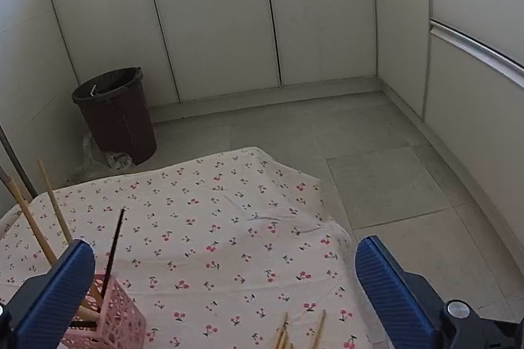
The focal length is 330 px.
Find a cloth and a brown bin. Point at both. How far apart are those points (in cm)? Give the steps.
Cloth: pixel (210, 236), depth: about 43.7 cm
Brown bin: pixel (115, 115), depth: about 99.7 cm
Offset across the image: about 40.4 cm
Depth offset = 99.7 - 43.7 = 56.0 cm
Total distance = sqrt(offset across the image^2 + depth offset^2) = sqrt(40.4^2 + 56.0^2) = 69.1 cm
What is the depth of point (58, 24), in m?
1.077
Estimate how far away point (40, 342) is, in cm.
6.7
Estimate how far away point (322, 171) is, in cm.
92.6
